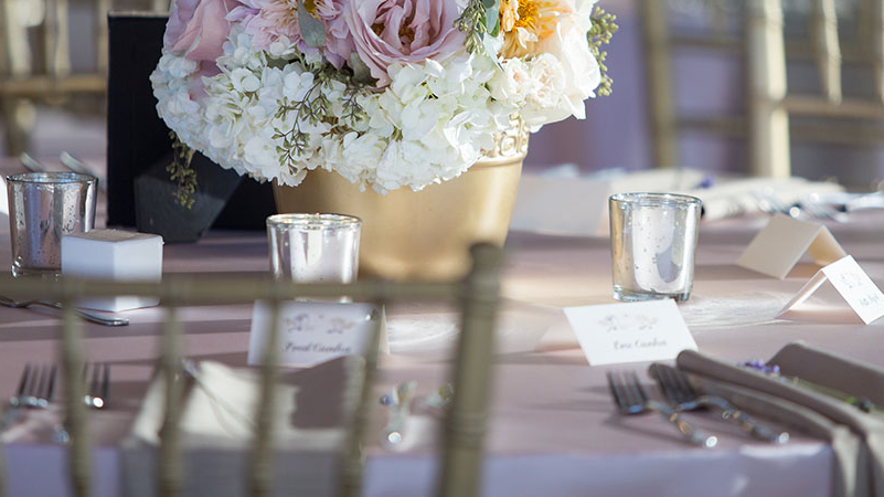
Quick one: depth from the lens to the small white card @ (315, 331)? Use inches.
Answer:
52.8 in
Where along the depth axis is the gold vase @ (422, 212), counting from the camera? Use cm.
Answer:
153.4 cm
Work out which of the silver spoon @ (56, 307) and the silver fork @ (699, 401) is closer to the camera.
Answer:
The silver fork
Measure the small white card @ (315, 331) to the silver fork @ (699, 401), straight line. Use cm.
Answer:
25.0 cm
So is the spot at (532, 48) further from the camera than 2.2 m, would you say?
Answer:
No
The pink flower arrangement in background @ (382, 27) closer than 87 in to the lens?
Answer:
Yes
